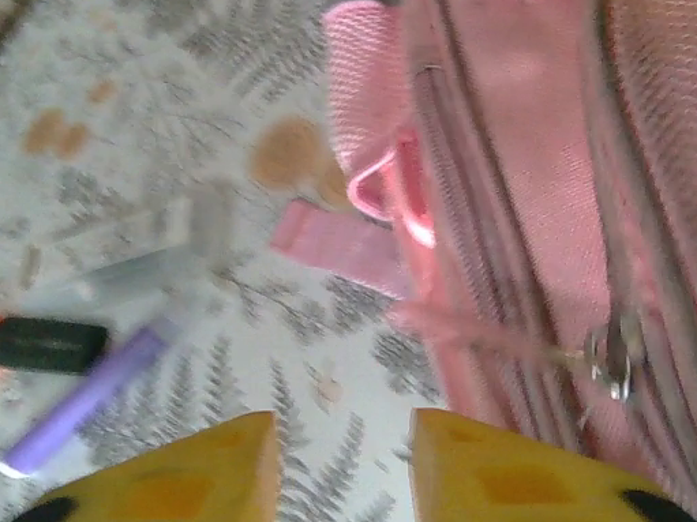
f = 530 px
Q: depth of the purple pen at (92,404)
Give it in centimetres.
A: 23.9
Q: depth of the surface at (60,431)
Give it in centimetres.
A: 24.0
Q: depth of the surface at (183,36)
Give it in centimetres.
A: 33.2
